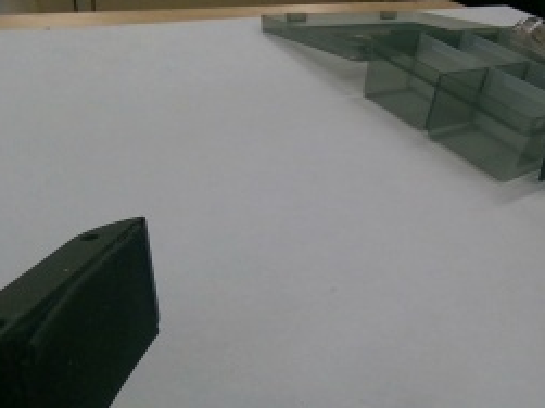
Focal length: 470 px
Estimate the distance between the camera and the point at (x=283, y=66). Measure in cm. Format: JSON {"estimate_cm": 36.5}
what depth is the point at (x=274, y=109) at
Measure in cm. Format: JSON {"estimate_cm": 30.6}
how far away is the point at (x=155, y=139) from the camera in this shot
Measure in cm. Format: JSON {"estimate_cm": 26.3}
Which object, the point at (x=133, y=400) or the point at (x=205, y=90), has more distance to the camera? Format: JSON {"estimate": "point at (x=205, y=90)"}
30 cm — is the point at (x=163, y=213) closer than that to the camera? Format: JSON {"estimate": true}
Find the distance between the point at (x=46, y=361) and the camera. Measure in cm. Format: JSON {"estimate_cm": 6.5}
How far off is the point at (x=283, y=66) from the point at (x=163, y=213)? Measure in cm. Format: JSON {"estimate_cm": 19.6}
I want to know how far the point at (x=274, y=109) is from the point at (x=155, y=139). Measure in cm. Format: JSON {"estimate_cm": 8.1}
